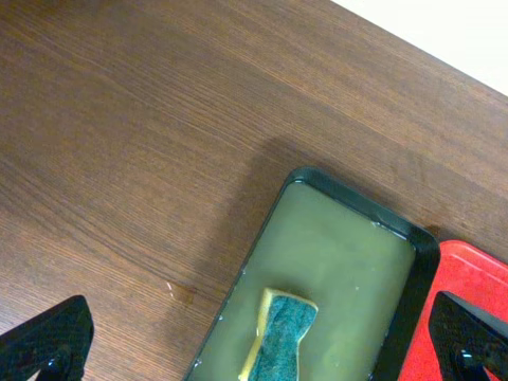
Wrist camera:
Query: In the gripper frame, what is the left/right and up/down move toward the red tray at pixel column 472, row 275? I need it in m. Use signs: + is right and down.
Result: [0.251, 0.199]
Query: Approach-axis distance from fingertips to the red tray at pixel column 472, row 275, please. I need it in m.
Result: 0.254
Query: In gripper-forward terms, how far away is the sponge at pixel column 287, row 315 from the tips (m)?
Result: 0.181
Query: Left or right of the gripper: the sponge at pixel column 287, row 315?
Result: right
